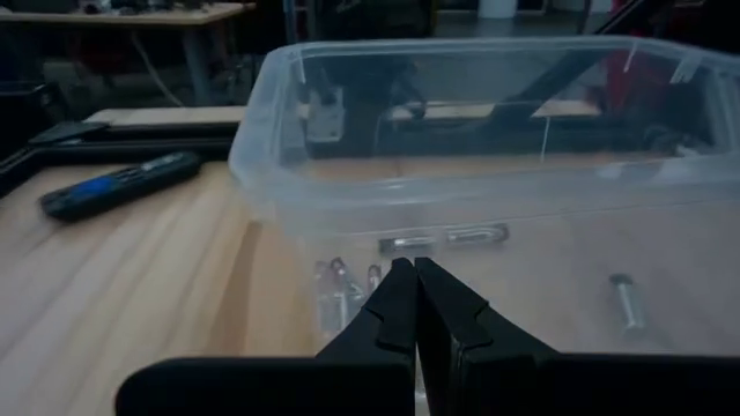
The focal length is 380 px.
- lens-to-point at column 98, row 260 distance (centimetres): 29
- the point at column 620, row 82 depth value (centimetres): 34
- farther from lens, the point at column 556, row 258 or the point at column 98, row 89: point at column 98, row 89
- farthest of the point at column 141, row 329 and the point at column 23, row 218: point at column 23, row 218
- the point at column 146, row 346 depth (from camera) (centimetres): 22
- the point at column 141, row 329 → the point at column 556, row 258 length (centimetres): 30
